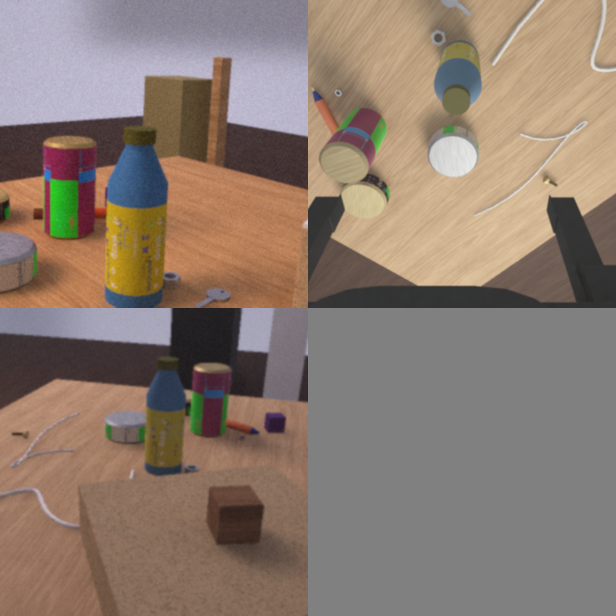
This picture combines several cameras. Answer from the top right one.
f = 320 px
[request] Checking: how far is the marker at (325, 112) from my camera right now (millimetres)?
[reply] Looks like 518 millimetres.
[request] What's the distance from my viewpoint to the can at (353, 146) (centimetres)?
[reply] About 42.8 centimetres from the camera.
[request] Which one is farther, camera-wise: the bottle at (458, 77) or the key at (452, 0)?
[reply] The key is farther.
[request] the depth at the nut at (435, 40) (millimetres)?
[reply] Looks like 466 millimetres.
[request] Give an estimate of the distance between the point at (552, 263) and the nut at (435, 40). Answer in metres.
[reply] Looks like 1.408 metres.
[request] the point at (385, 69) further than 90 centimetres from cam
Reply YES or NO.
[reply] NO.
